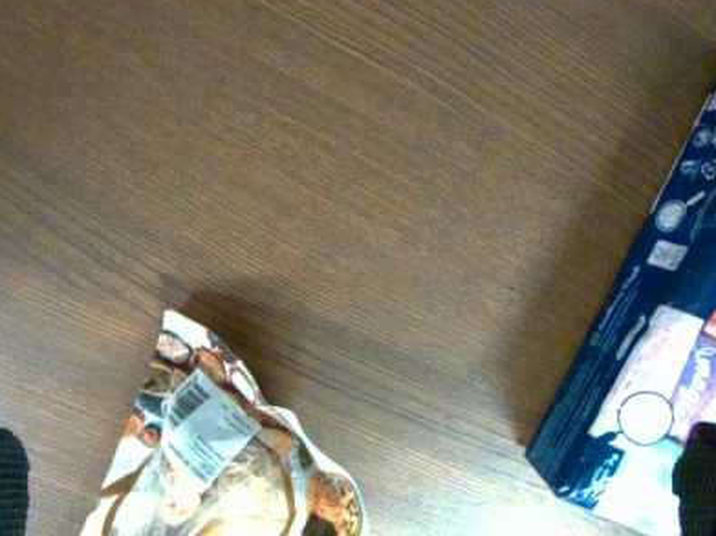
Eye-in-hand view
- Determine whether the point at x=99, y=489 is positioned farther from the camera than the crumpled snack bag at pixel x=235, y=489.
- Yes.
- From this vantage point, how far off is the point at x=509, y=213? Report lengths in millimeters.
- Approx. 322mm.
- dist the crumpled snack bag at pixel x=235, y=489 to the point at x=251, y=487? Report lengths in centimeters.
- Approx. 0.8cm.
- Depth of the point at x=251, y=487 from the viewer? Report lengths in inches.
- Approx. 10.8in.
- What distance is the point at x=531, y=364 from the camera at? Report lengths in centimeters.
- Approx. 33.8cm.
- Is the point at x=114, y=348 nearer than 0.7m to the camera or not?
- Yes.
